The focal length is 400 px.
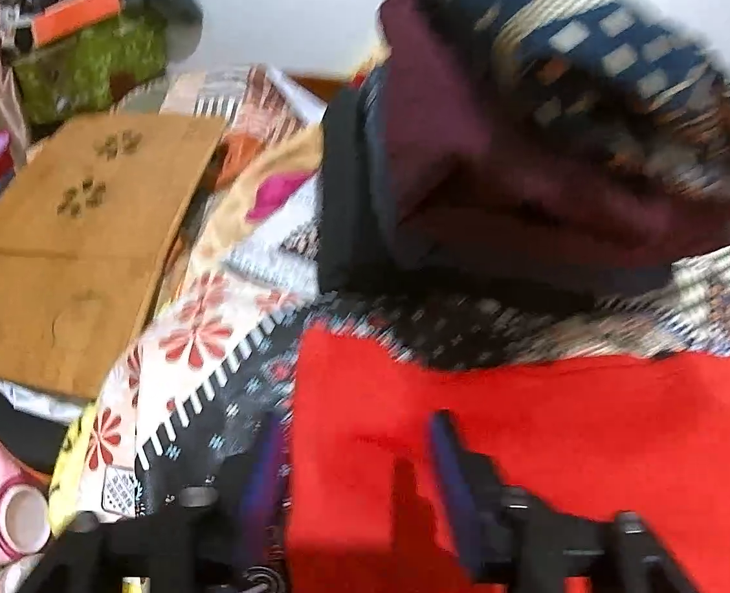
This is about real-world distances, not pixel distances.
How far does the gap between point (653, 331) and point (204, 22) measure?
61.13 inches

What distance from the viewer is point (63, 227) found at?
0.402 meters

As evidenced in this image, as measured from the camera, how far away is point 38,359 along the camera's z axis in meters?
0.301

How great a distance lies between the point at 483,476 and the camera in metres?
0.085

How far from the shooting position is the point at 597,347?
259 millimetres

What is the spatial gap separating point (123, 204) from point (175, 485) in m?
0.427

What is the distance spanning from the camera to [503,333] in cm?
26.7

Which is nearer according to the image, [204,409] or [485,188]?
[485,188]

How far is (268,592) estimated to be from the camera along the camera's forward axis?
0.462 feet

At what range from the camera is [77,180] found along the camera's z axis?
45.7 cm

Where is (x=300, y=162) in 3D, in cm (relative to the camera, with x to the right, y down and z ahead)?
(-7.9, -16.6, 47.0)

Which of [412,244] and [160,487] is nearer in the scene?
[160,487]

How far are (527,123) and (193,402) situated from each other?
0.196 metres

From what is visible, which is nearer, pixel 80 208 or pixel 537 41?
pixel 537 41

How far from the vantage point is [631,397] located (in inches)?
8.28

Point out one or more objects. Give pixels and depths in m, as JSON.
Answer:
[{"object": "red garment", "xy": [583, 442], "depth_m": 0.193}]

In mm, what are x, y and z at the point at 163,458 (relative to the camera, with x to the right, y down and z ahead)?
(-94, 74, 157)

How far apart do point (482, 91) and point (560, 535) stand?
0.494 ft
